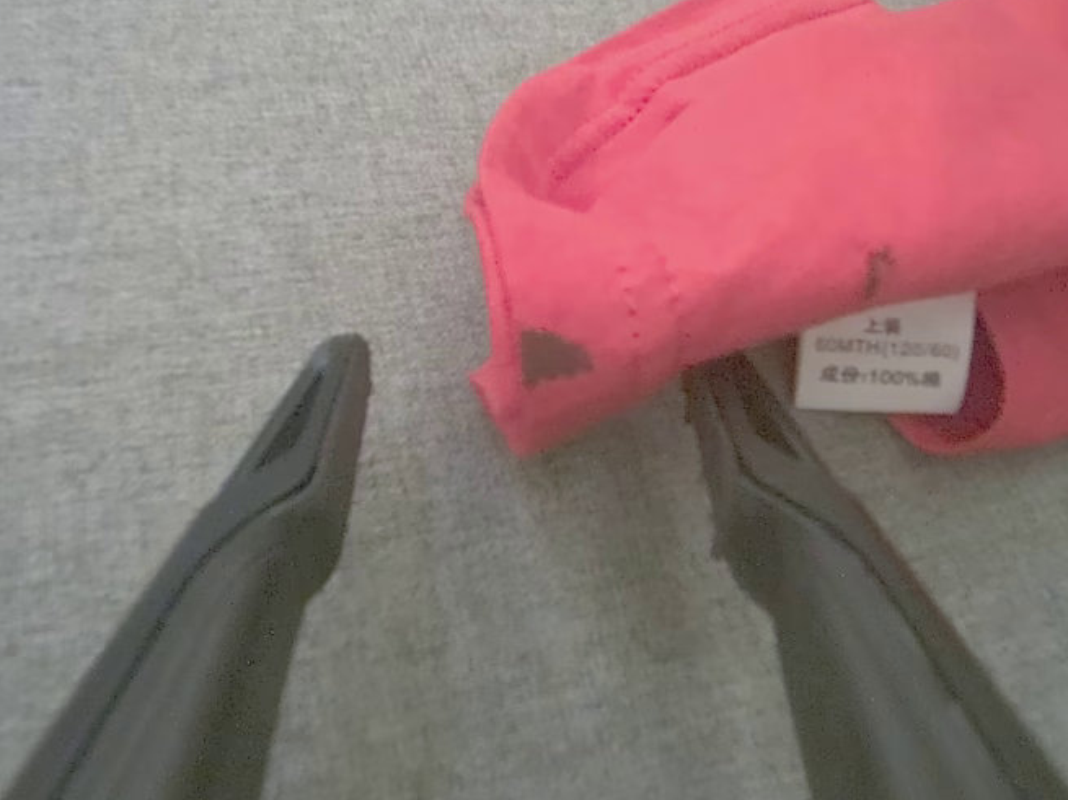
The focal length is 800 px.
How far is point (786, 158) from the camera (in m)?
0.103
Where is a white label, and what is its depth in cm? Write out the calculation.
Position in the image: (887, 356)
Edges: (799, 353), (969, 353)
Size in the image = 969 - 799 = 170 px
Physical size ≈ 2.5 cm
Distance = focal length * physical size / size in the image = 800 * 2.5 / 170 = 11.8 cm
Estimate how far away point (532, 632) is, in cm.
10.4
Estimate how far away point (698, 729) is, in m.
0.103
